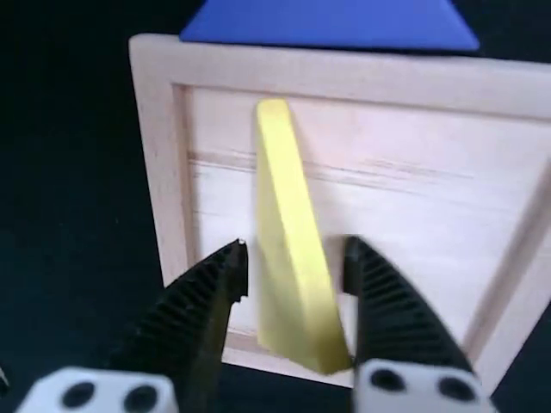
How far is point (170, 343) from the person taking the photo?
0.289 ft

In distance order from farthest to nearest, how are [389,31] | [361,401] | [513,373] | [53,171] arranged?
[513,373] → [53,171] → [389,31] → [361,401]

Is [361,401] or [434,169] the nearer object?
[361,401]

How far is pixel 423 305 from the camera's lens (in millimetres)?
98

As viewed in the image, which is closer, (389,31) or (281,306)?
(389,31)

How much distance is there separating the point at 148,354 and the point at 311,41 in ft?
0.270

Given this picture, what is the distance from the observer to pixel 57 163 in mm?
139

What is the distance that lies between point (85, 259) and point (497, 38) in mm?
163

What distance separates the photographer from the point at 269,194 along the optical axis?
0.114 meters

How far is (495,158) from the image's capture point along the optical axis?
0.364ft

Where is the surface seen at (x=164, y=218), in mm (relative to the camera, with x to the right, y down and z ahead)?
(-37, 7, 136)

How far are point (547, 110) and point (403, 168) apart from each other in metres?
0.038

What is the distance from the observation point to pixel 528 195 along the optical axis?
0.379 feet

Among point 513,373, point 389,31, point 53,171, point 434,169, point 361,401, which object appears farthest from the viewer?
point 513,373

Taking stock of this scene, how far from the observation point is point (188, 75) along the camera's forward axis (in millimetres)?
106

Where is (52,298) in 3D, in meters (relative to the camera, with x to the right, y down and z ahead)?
(-0.099, 0.045, 0.179)

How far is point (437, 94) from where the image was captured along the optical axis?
0.328 feet

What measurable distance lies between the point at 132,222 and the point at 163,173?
3.4cm

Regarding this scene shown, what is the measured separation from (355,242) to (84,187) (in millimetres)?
98

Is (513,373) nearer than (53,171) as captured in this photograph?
No

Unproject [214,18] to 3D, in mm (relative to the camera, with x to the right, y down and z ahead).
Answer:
(-14, -45, 97)

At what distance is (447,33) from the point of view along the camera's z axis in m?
0.093

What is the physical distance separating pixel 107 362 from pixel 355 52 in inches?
3.60
